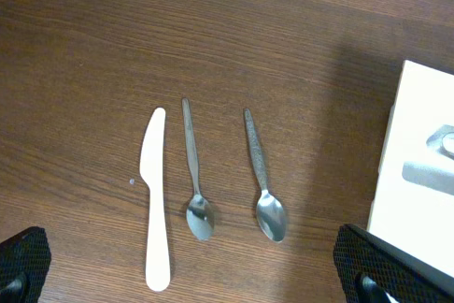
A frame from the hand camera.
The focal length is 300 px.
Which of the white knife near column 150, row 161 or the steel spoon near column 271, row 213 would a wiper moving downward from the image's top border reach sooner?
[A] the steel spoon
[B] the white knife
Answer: [B] the white knife
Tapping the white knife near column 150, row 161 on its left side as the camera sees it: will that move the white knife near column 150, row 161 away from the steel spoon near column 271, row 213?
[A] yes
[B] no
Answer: [B] no
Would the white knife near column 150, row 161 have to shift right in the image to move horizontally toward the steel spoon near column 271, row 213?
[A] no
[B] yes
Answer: [B] yes
